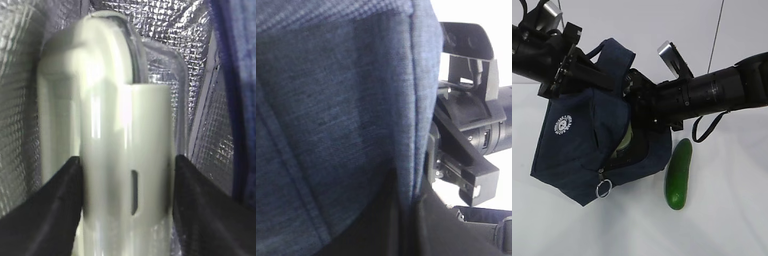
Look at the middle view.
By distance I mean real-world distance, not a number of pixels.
The straight-line distance between the spot at pixel column 411, row 202 and the spot at pixel column 352, row 228 is 0.03 metres.
Straight-line distance, the spot at pixel column 508, row 9 to the spot at pixel column 385, row 185: 0.79 metres.
Seen from the camera, of the spot at pixel column 508, row 9 and the spot at pixel column 383, row 203 the further one is the spot at pixel column 508, row 9.
Between the spot at pixel column 411, row 202 and the spot at pixel column 357, row 230, the more distant from the lens is the spot at pixel column 411, row 202.
In camera coordinates, the spot at pixel column 352, row 228 has a depth of 0.07 metres.
